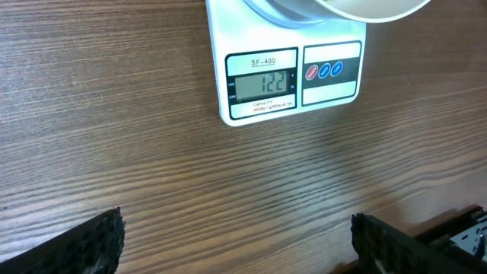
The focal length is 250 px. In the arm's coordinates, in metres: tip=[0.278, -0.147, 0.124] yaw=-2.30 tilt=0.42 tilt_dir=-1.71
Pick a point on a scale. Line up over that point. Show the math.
Scale: at (288, 55)
Where the gripper would land: (188, 141)
Offset right in the image ~ 0.084 m
Offset up in the image ~ 0.075 m
Image right, in the arm's axes = (cos(yaw), sin(yaw)) = (cos(-2.30), sin(-2.30)) = (-0.666, -0.746)
Image up, in the arm's axes = (-sin(yaw), cos(yaw)) = (0.746, -0.666)
Move = offset right * image right + offset up * image up = 0.084 * (-0.666, -0.746) + 0.075 * (0.746, -0.666) = (0.000, -0.113) m
Target = tip + move = (0.278, -0.147) + (0.000, -0.113) = (0.278, -0.260) m
Distance to move = sqrt(0.000**2 + (-0.113)**2) = 0.113 m
Lined up before moving (within 0.02 m)? 0.113 >= 0.02, so no
